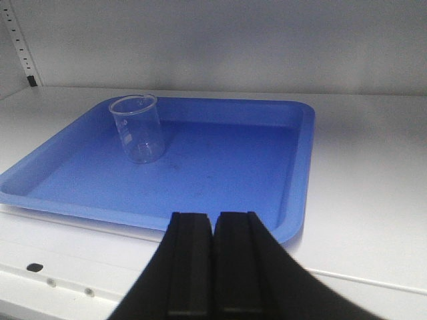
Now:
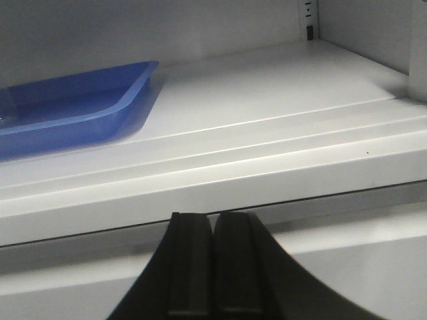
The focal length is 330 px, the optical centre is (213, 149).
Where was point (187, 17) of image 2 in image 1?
[353, 46]
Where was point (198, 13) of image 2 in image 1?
[368, 44]
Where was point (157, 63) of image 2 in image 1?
[313, 113]
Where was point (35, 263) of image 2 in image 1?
out of view
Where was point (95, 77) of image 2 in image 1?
[240, 109]
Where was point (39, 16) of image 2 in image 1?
[192, 20]
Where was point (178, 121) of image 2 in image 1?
[346, 240]
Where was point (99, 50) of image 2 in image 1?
[244, 64]
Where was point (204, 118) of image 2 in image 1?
[380, 249]
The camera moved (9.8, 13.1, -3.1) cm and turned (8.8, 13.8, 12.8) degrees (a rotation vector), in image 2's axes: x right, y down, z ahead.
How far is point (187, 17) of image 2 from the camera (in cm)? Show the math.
Match in image 1: (353, 46)
Lens distortion: small
With the camera's turn undone = (353, 46) rotated by (-8.8, -13.8, -12.8) degrees = (246, 87)
Disparity in y = 87 - 17 = 70 px
Pixels from centre = 87 - 149 = -62 px
Depth = (focal length * move down - pixels from centre * move ahead) / disparity = (330 * 13.1 - (-62) * (-3.1)) / 70 = (4323 - 192.2) / 70 = 4130.8 / 70 = 59.0 cm
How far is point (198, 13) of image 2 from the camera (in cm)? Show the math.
Match in image 1: (368, 44)
Lens distortion: small
With the camera's turn undone = (368, 44) rotated by (-8.8, -13.8, -12.8) degrees = (257, 83)
Disparity in y = 83 - 13 = 70 px
Pixels from centre = 83 - 149 = -66 px
Depth = (focal length * move down - pixels from centre * move ahead) / disparity = (330 * 13.1 - (-66) * (-3.1)) / 70 = (4323 - 204.6) / 70 = 4118.4 / 70 = 58.8 cm
